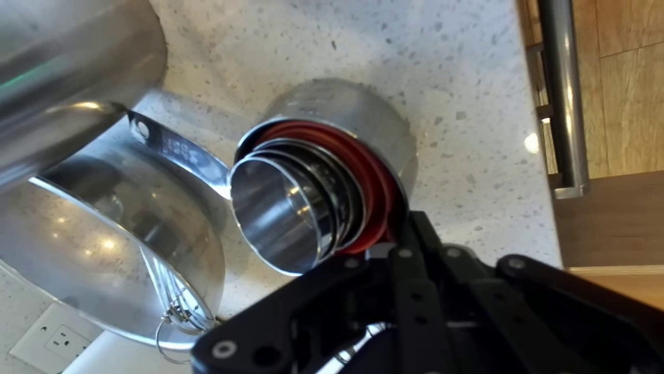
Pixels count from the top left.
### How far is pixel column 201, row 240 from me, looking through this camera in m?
~0.238 metres

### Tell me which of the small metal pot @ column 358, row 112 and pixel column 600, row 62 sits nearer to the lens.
the small metal pot @ column 358, row 112

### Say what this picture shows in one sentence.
A black gripper is beside a stack of nested cups on a speckled counter, with shiny metal kitchenware nearby.

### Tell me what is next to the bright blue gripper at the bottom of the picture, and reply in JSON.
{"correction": "The gripper is black, not bright blue.", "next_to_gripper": "a stack of nested metal and red cups"}

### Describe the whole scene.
A speckled, light-colored countertop holds a nested stack of metal and red cups, with larger shiny metal vessels to the left. A black gripper reaches in from the bottom of the view, next to the stack. A wall outlet is visible at the lower left, and a metal bar handle and wooden surfaces are at the right.

